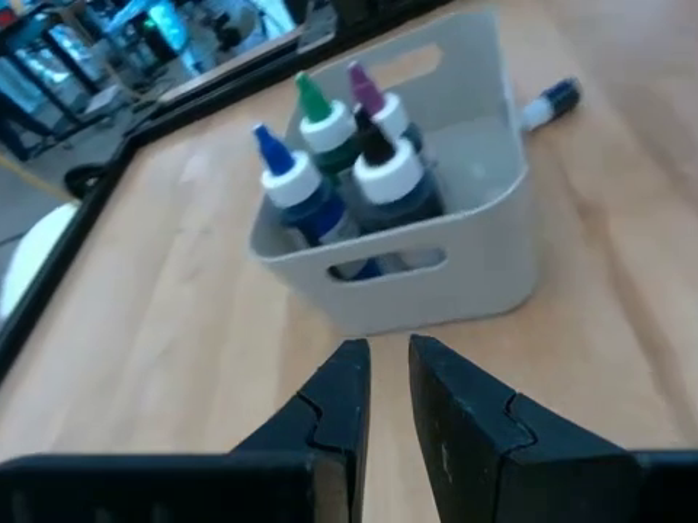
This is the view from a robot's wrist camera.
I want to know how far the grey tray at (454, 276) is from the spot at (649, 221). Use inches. 4.4
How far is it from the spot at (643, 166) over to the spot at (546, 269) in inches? 3.4
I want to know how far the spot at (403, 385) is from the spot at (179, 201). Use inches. 14.0
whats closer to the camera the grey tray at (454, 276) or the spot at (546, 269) grey tray at (454, 276)
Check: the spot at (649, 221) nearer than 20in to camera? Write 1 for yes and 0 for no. 1
